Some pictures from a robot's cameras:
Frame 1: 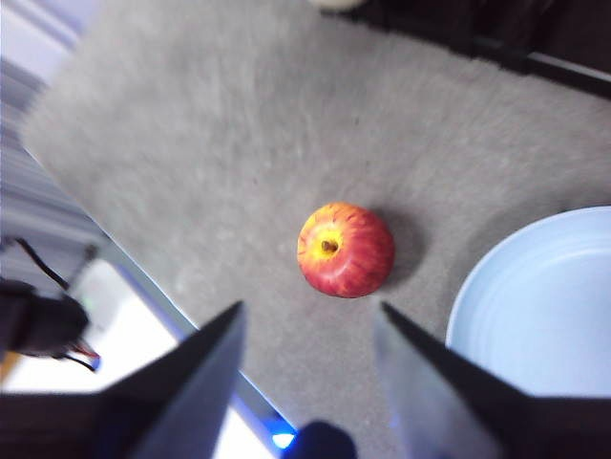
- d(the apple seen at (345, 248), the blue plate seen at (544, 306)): 14 cm
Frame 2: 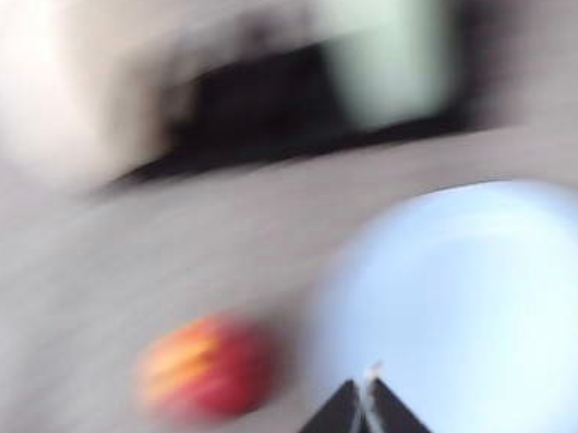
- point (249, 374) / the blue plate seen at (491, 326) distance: 16 cm
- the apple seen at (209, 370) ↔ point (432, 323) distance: 15 cm
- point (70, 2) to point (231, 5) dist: 24 cm
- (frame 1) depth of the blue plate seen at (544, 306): 30 cm
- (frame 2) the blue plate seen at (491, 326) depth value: 42 cm
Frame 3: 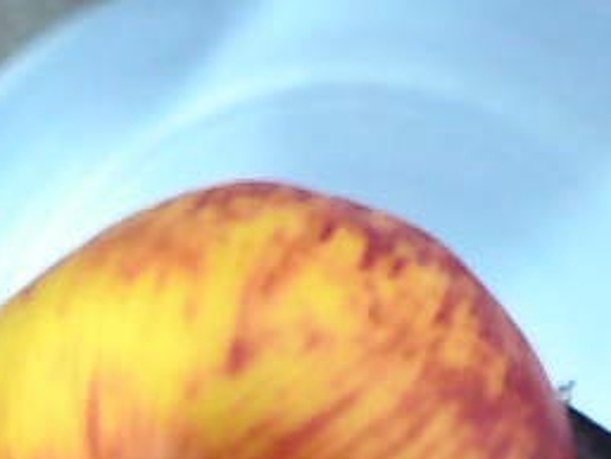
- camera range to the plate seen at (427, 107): 22 cm
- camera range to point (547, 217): 23 cm
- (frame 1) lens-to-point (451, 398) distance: 8 cm
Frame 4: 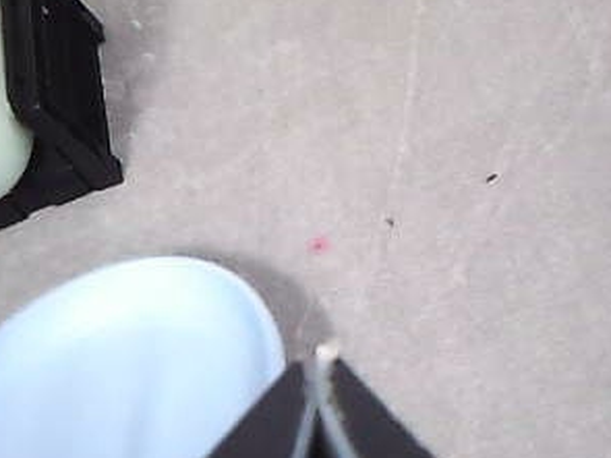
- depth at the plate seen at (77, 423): 46 cm
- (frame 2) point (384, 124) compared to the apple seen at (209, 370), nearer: the apple seen at (209, 370)
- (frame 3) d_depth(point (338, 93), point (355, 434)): 12 cm
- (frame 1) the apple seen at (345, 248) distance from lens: 31 cm
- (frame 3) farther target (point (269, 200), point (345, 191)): point (345, 191)
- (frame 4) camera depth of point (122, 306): 48 cm
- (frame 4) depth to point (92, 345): 48 cm
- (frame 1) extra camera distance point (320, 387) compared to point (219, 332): 25 cm
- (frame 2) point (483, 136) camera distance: 49 cm
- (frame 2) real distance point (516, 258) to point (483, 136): 11 cm
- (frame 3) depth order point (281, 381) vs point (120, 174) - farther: point (120, 174)
